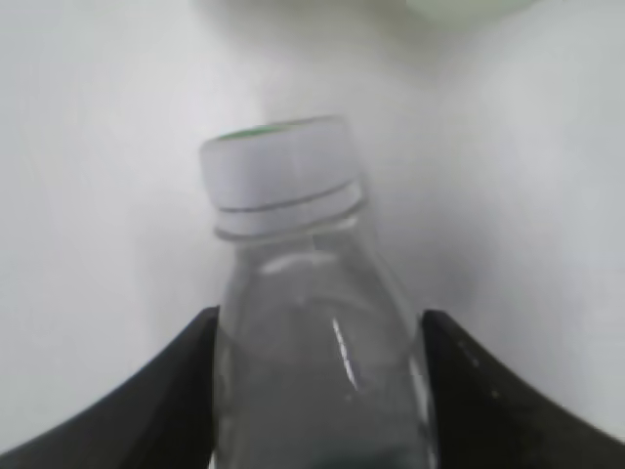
The additional distance from the camera to the surface at (596, 322), beyond the surface at (165, 422), is 9 cm.
The distance separating the surface at (411, 230) and the surface at (354, 195) is roughly 2 cm.
By my estimate, the surface at (310, 214) is 15 cm from the camera.
The camera sees the surface at (411, 230) at a depth of 16 cm.
Going straight from the surface at (165, 422) to the surface at (596, 322) covers 15 cm.
